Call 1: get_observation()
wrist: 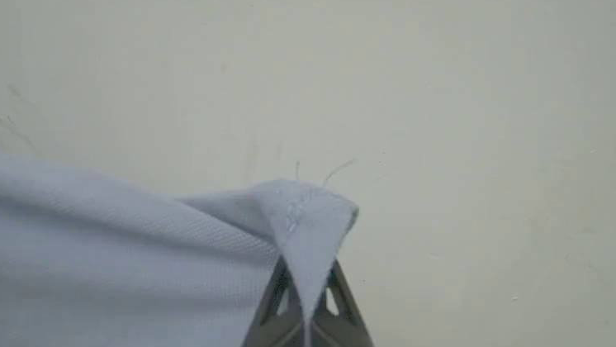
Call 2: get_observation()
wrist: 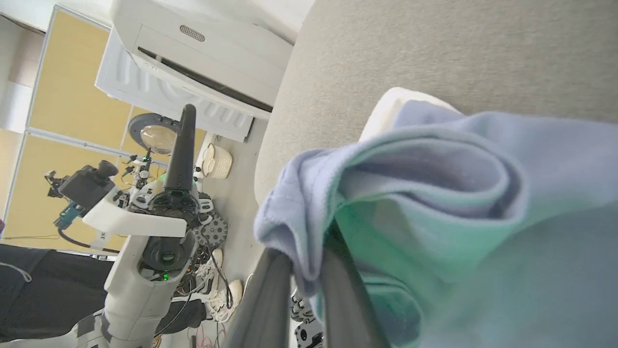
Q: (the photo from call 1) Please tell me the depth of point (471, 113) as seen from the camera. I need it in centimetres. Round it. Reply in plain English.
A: The depth is 28 cm.
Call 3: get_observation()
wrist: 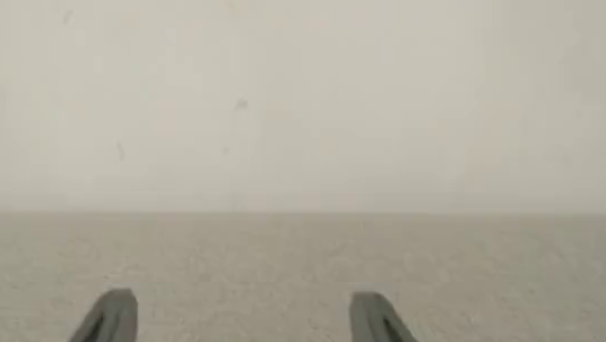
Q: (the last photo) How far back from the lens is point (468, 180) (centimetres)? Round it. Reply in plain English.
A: Estimated at 60 cm.
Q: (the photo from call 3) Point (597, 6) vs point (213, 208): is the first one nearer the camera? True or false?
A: true
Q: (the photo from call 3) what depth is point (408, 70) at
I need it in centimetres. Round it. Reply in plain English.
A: Looks like 54 cm.
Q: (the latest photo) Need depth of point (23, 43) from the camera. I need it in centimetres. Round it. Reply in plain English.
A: Its depth is about 51 cm.
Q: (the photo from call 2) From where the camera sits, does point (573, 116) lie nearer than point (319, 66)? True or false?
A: true
